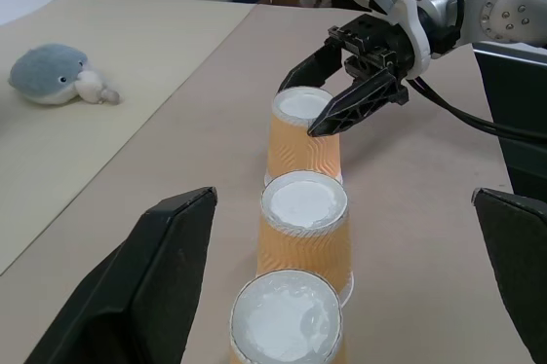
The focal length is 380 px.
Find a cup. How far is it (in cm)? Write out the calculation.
Position in the image: (287, 345)
Opposite edges: (231, 338), (342, 338)
Apparent span = 342 - 231 = 111 px
Real span: about 4.6 cm
Distance from the camera = focal length * real span / apparent span = 380 * 4.6 / 111 = 15.7 cm
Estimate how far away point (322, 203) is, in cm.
22.4
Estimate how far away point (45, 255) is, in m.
0.299
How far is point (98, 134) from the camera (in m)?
0.422
